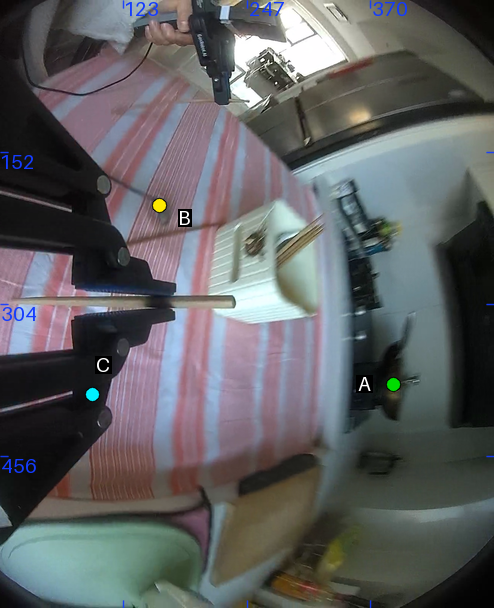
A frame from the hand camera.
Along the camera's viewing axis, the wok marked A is 60.7 cm out.
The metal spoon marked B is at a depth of 31.4 cm.
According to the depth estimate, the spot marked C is 6.7 cm from the camera.
